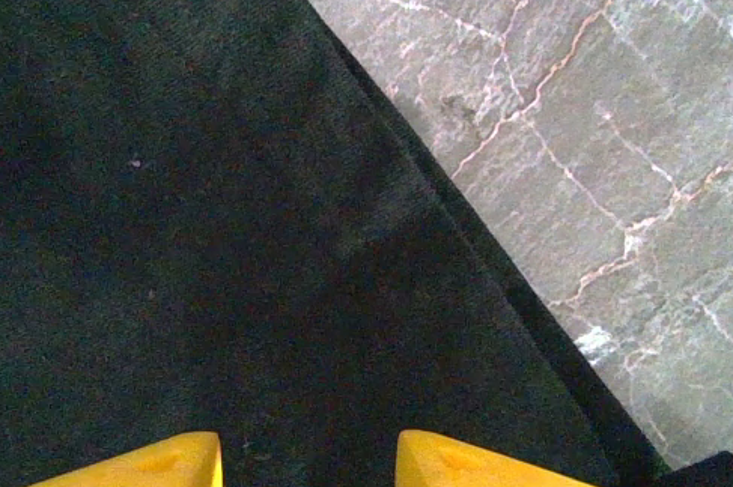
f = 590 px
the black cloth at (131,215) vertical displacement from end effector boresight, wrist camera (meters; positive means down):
-0.031
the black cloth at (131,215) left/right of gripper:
left
